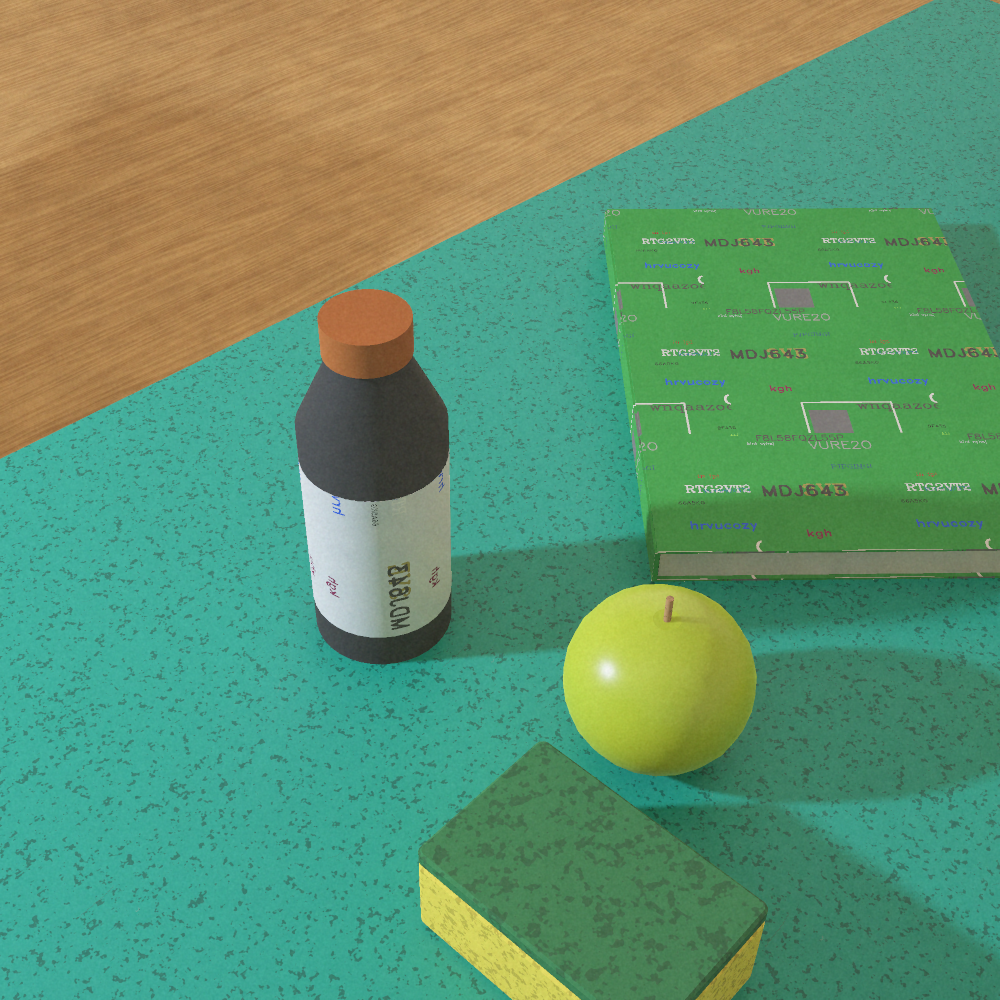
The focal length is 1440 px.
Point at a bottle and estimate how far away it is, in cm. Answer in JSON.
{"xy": [375, 484], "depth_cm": 46.7}
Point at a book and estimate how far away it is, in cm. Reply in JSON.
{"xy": [805, 394], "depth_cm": 62.0}
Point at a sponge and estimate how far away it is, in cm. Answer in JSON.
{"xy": [583, 894], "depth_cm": 41.6}
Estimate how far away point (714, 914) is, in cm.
41.2
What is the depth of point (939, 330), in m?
0.655
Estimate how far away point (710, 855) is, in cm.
47.2
